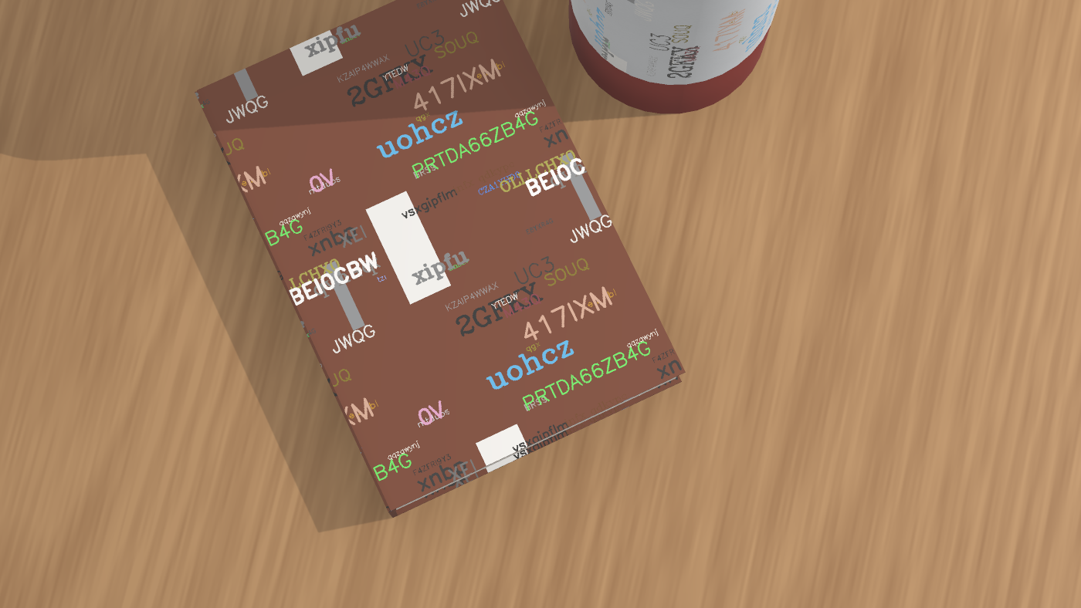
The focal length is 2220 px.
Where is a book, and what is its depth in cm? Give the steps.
Position in the image: (439, 241)
Edges: (340, 25), (539, 447)
Size in pixels = √((539 − 340)² + (447 − 25)²) = 467 px
Real size ≈ 17.3 cm
Distance = focal length × real size ÷ size in pixels = 2220 × 17.3 ÷ 467 = 82.2 cm
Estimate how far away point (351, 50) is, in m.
0.817
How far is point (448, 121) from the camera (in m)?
0.812
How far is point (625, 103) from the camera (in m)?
0.837
